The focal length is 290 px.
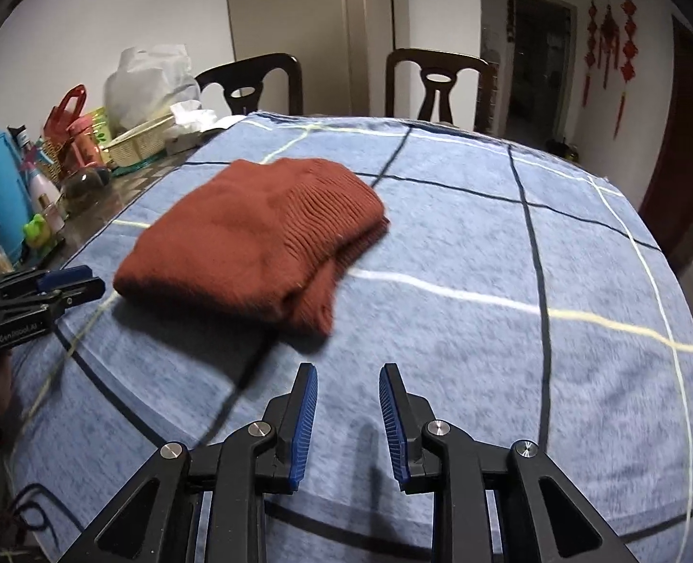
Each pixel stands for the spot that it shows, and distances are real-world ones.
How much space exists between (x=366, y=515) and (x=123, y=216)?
422 mm

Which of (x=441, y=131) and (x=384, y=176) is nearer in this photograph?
(x=384, y=176)

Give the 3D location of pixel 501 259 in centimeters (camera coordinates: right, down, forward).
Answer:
(12.2, -1.9, 20.8)

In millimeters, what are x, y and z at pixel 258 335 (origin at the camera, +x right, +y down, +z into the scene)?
(-53, 32, 168)

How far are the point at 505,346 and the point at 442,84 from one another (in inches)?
42.12

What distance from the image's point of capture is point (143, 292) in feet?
0.56

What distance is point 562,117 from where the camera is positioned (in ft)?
7.35

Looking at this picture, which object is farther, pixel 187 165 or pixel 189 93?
pixel 189 93

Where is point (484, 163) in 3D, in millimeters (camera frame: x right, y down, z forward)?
(184, -162, 343)

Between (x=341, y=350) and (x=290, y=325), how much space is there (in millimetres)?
32

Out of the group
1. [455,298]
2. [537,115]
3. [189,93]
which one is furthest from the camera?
[537,115]

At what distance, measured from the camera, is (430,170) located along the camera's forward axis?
0.32 metres

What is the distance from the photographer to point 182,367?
153 mm

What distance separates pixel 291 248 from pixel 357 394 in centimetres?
8.8

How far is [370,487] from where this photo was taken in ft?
0.35

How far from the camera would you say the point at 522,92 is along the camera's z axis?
2.53 meters

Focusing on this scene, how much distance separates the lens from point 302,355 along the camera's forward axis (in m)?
0.16

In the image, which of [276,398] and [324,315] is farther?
[324,315]

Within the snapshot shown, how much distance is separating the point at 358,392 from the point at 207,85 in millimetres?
1032

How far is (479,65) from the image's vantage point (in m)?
0.76

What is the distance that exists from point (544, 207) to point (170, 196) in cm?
45.3

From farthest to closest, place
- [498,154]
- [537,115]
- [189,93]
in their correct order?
[537,115] → [189,93] → [498,154]

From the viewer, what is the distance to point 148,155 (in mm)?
517
